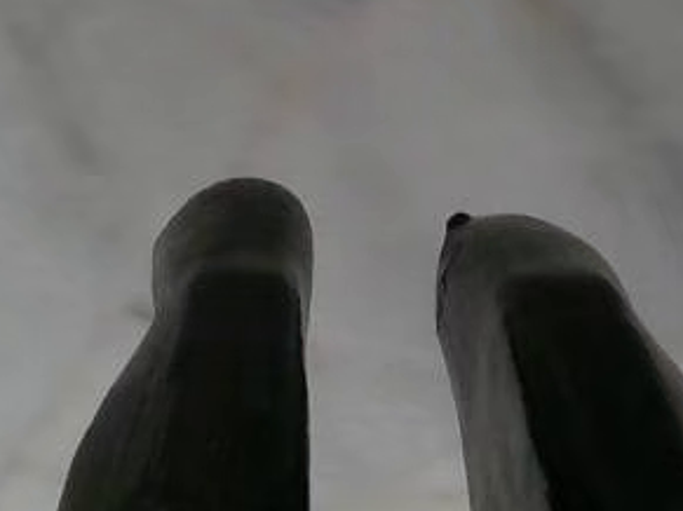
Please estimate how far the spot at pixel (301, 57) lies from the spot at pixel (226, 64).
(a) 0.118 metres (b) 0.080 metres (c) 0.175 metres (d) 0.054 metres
(d)
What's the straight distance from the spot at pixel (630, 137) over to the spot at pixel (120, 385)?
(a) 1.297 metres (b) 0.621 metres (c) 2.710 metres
(b)
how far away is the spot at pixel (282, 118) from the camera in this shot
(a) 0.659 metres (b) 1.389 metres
(a)
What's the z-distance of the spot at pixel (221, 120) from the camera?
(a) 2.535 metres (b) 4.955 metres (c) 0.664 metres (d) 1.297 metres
(c)
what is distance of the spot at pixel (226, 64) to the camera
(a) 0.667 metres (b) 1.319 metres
(a)
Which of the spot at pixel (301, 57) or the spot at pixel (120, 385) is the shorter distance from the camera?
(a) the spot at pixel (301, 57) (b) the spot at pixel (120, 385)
(b)
